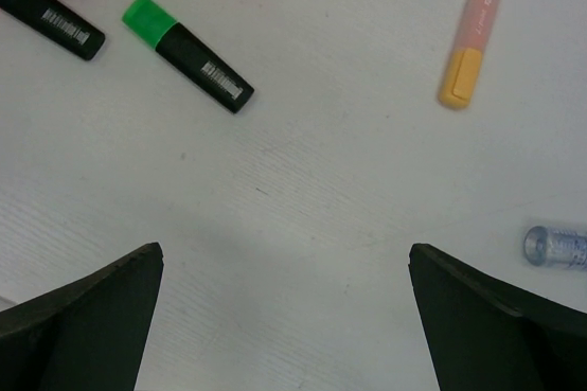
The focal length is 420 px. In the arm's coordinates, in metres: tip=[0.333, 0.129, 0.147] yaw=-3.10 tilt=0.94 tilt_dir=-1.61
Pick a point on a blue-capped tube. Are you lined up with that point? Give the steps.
Blue-capped tube: pixel (573, 248)
Going straight down, the gripper lands at: (262, 241)
Gap right in the image ~ 0.234 m
Gap up in the image ~ -0.007 m
Image right, in the arm's axes = (cos(yaw), sin(yaw)) = (cos(-3.10), sin(-3.10)) = (-0.999, -0.042)
Image up, in the arm's axes = (-sin(yaw), cos(yaw)) = (0.042, -0.999)
Move = gap right * image right + gap up * image up = 0.234 * (-0.999, -0.042) + (-0.007) * (0.042, -0.999) = (-0.234, -0.003) m
Goal = tip + move = (0.333, 0.129) + (-0.234, -0.003) = (0.099, 0.126) m
Length of the move = sqrt((-0.234)**2 + (-0.003)**2) = 0.234 m
Lined up (within 0.02 m)? 0.234 >= 0.02, so no
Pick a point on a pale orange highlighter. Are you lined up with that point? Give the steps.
Pale orange highlighter: pixel (470, 38)
Going straight down, the gripper lands at: (262, 241)
Gap right in the image ~ 0.164 m
Gap up in the image ~ 0.158 m
Image right, in the arm's axes = (cos(yaw), sin(yaw)) = (cos(-3.10), sin(-3.10)) = (-0.999, -0.042)
Image up, in the arm's axes = (-sin(yaw), cos(yaw)) = (0.042, -0.999)
Move = gap right * image right + gap up * image up = 0.164 * (-0.999, -0.042) + 0.158 * (0.042, -0.999) = (-0.157, -0.165) m
Goal = tip + move = (0.333, 0.129) + (-0.157, -0.165) = (0.176, -0.036) m
Length of the move = sqrt((-0.157)**2 + (-0.165)**2) = 0.228 m
Lined up (within 0.02 m)? 0.228 >= 0.02, so no
